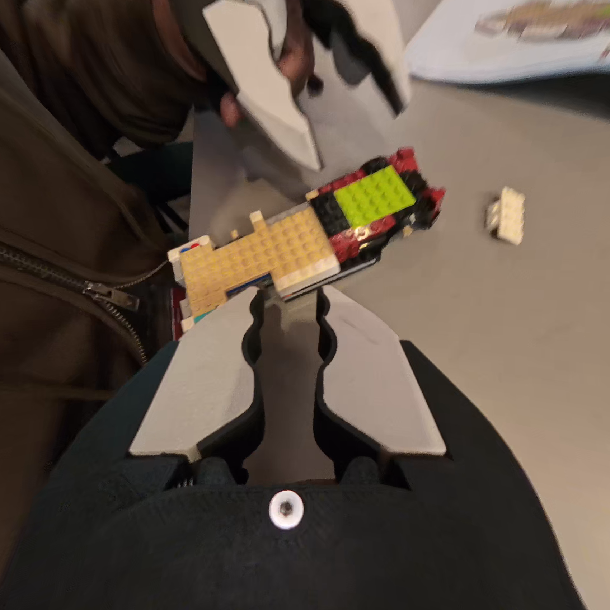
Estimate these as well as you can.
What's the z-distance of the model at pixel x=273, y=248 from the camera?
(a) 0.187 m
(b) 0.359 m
(a)

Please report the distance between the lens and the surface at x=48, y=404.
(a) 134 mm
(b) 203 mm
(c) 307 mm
(a)

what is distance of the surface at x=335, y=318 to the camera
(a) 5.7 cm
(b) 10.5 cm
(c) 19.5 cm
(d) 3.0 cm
(b)

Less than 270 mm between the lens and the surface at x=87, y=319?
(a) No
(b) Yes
(b)

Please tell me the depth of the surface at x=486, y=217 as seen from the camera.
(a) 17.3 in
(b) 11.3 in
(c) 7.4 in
(c)

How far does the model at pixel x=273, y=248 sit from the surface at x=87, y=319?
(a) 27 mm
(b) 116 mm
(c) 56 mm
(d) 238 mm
(b)

